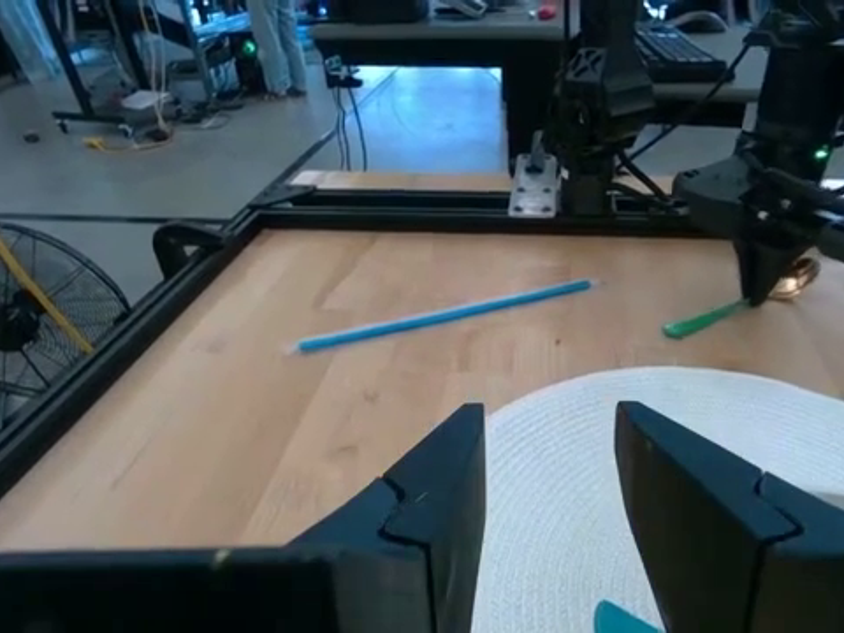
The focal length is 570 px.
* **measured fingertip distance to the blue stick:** 38.1cm
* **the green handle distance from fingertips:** 38.6cm
